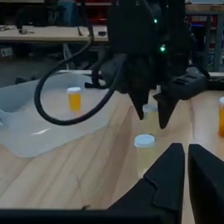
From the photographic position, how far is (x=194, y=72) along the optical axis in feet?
1.34

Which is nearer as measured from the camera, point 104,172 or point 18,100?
point 104,172

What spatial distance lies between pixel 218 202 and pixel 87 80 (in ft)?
1.90

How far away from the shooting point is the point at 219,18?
7.541 feet

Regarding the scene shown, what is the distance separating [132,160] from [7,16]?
18.180 feet

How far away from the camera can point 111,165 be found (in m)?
0.43

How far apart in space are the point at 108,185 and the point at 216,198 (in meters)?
0.33

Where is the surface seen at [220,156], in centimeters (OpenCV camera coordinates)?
(17.5, 7.2, 42.4)

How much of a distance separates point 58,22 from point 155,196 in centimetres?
361.3

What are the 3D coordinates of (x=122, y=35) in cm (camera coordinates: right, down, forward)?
(1.4, -9.1, 33.2)

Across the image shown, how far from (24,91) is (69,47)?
7.983ft

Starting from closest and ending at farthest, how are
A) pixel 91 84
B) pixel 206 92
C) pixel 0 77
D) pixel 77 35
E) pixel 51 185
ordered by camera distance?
pixel 51 185
pixel 91 84
pixel 206 92
pixel 77 35
pixel 0 77

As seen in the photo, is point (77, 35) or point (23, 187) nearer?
point (23, 187)

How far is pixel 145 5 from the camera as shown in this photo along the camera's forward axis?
1.011 ft

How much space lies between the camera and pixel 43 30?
2.86 metres

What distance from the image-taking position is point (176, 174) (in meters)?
0.08

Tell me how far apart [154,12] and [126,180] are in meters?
0.23

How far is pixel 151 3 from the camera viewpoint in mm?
316

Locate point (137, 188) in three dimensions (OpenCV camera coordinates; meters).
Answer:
(0.006, 0.019, 0.070)

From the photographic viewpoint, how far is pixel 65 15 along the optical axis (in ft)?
11.39

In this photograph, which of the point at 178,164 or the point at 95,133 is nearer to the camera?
the point at 178,164

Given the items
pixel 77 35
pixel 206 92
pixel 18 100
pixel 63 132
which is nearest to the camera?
pixel 63 132

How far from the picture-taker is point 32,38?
94.30 inches
